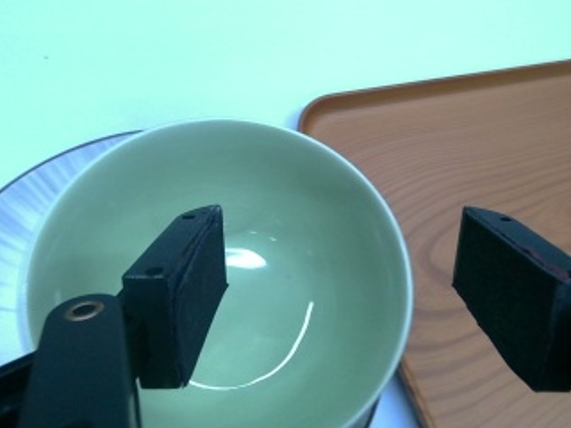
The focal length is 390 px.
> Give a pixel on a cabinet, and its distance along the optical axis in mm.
Not in the image.
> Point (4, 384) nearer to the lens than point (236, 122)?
Yes.
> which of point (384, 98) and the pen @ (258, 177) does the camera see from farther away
Not visible.
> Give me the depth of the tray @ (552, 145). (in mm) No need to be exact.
277
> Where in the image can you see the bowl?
(304, 248)
